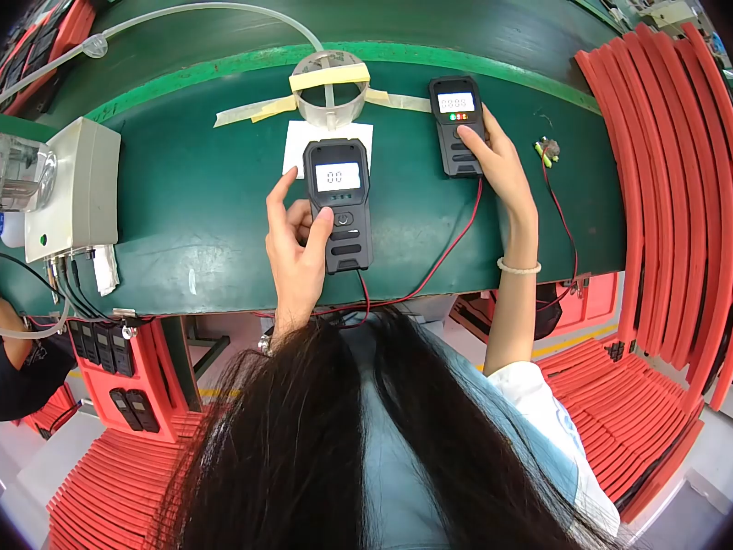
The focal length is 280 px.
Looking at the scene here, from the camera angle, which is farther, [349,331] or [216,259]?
[349,331]

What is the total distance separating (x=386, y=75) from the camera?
0.29 m

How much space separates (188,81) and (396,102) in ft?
0.93

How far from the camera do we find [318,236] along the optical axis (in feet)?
0.82

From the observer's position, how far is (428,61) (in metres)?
0.29

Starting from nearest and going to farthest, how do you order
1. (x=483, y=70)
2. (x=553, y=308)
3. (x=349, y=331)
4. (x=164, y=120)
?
(x=164, y=120) < (x=483, y=70) < (x=349, y=331) < (x=553, y=308)

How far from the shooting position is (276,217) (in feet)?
0.83

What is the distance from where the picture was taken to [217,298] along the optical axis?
0.30 metres

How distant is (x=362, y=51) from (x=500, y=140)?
0.686ft

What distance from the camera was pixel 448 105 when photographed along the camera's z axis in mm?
283

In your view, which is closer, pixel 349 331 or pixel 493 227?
pixel 493 227

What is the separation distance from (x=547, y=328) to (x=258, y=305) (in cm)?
67.3

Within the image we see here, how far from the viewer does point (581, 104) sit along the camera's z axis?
318 millimetres

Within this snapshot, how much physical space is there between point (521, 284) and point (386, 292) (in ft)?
0.53

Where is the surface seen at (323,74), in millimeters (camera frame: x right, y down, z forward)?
(-44, -206, 234)

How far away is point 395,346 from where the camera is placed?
429mm

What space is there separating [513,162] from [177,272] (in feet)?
1.37

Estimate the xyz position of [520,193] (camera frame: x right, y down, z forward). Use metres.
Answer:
(0.168, -0.089, 0.264)

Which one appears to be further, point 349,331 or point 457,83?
point 349,331

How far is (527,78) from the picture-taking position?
30.7cm

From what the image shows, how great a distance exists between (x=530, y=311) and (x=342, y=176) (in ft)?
0.88

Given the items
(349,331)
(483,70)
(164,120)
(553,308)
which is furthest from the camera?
(553,308)

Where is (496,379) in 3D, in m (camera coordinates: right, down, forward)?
(0.165, 0.134, 0.314)
